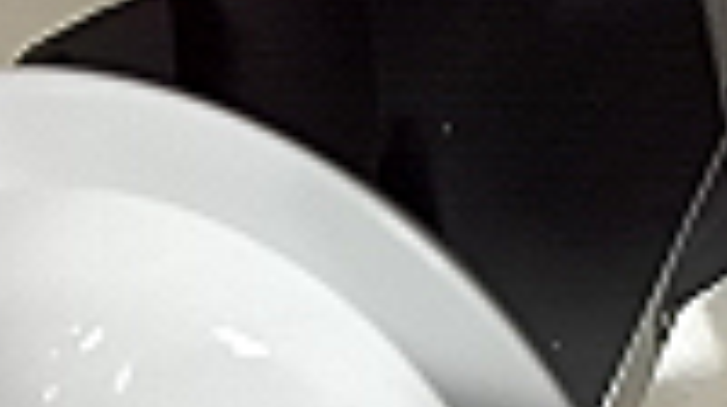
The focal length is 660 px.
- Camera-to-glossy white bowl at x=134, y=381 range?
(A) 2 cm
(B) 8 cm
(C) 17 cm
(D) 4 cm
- C
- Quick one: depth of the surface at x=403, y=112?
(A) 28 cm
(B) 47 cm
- B
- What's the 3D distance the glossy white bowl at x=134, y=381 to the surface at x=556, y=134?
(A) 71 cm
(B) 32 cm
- B
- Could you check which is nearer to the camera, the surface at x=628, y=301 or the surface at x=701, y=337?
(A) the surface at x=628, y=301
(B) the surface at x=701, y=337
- A
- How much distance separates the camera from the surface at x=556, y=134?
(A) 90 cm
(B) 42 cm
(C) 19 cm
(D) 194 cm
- B
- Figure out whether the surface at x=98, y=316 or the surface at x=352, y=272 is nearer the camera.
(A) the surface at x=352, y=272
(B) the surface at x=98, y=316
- A
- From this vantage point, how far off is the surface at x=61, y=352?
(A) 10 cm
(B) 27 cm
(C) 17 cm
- C
